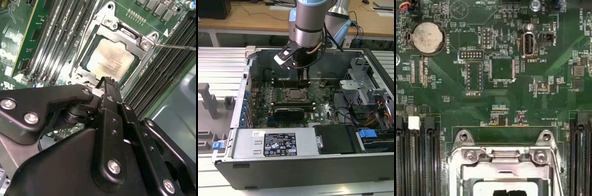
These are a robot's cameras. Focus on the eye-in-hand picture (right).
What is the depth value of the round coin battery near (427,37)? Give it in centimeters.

19.2

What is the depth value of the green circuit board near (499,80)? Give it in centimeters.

19.9

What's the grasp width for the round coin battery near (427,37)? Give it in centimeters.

2.2

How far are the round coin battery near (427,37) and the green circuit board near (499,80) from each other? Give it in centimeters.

5.5

